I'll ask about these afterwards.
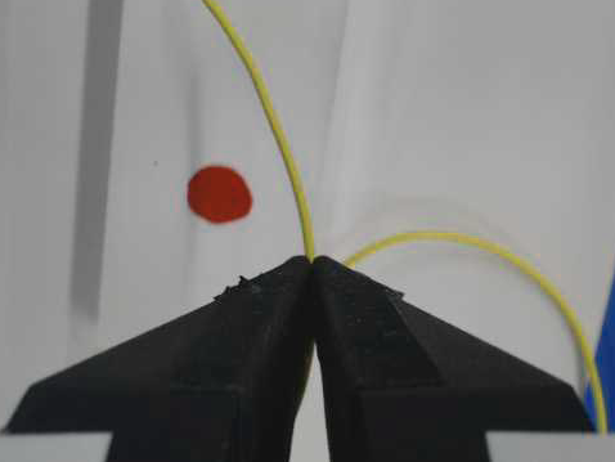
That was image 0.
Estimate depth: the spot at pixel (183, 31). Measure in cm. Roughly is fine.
20 centimeters.
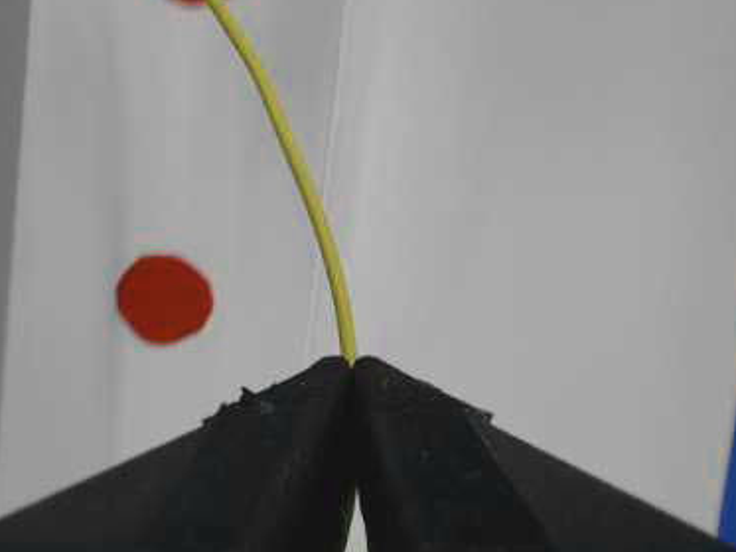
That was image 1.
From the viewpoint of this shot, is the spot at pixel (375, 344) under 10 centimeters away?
No.
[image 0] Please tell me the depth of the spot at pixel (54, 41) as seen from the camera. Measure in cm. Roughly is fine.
22 centimeters.
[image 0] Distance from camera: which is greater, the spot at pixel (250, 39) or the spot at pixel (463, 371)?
The spot at pixel (250, 39).
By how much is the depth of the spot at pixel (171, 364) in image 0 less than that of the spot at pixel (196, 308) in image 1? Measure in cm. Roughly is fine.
14 centimeters.
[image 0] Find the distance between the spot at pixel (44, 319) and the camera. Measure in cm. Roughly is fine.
24 centimeters.
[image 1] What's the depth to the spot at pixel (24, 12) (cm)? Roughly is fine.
24 centimeters.
